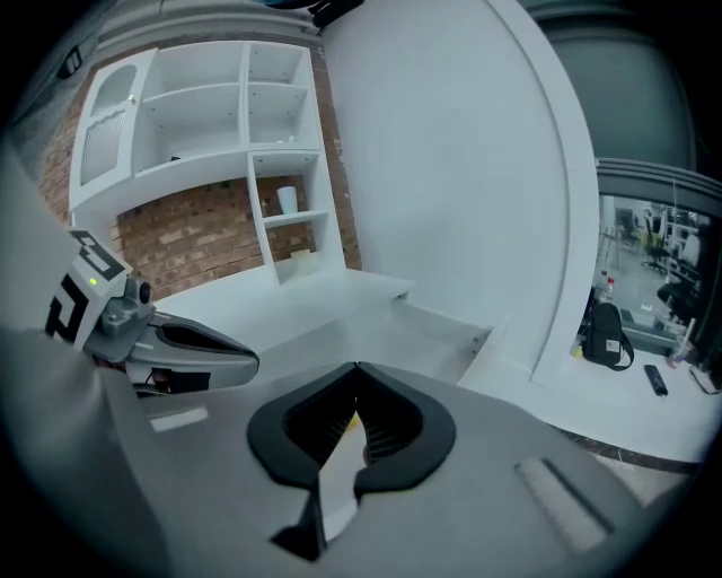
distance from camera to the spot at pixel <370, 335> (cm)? Roughly 46.2cm.
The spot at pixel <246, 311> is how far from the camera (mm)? Roughly 433mm.
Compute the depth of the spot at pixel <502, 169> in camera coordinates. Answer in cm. Roughly 38.0cm.
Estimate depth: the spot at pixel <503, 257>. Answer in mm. Roughly 477mm.
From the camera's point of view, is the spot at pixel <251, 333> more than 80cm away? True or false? False.
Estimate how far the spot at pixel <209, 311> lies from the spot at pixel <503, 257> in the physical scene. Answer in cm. Roughly 103.4cm.
